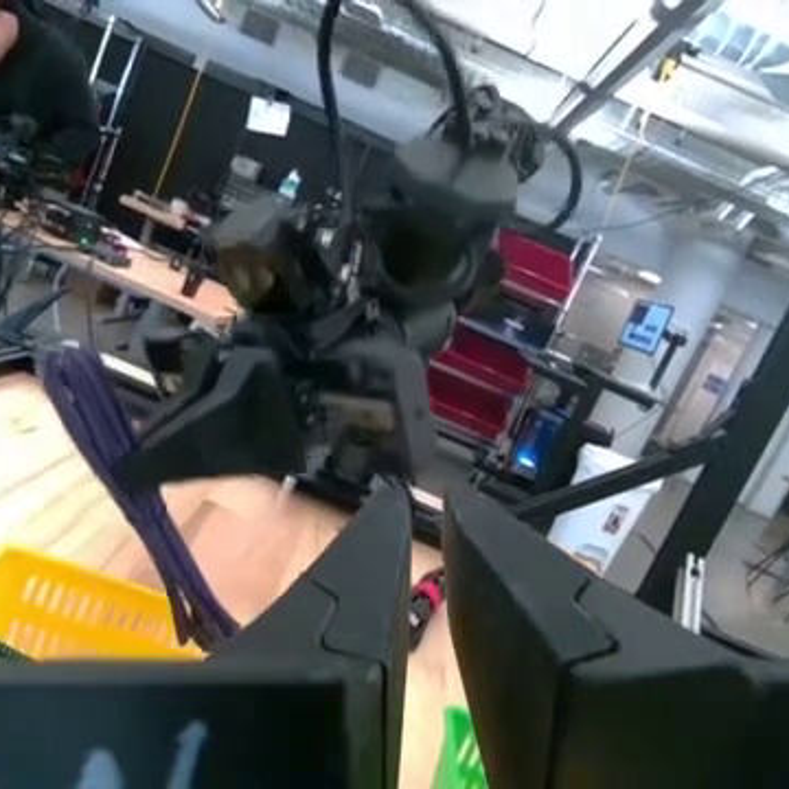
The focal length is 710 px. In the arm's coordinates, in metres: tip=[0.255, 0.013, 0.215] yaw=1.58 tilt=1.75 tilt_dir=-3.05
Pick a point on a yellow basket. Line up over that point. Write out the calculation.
Yellow basket: at (69, 614)
Spot straight below the gripper: below the picture
Gap right in the picture ≈ -0.098 m
Gap up in the picture ≈ 0.238 m
Picture right, in the arm's axes = (cos(yaw), sin(yaw)) = (cos(1.58), sin(1.58)) = (-0.009, 1.000)
Picture up, in the arm's axes = (-sin(yaw), cos(yaw)) = (-1.000, -0.009)
Move = gap right * picture right + gap up * picture up = -0.098 * (-0.009, 1.000) + 0.238 * (-1.000, -0.009) = (-0.237, -0.100) m
Target = tip + move = (0.255, 0.013) + (-0.237, -0.100) = (0.018, -0.087) m
Length of the move = sqrt((-0.237)^2 + (-0.100)^2) = 0.257 m
Lined up before moving (within 0.02 m)? 0.257 >= 0.02, so no
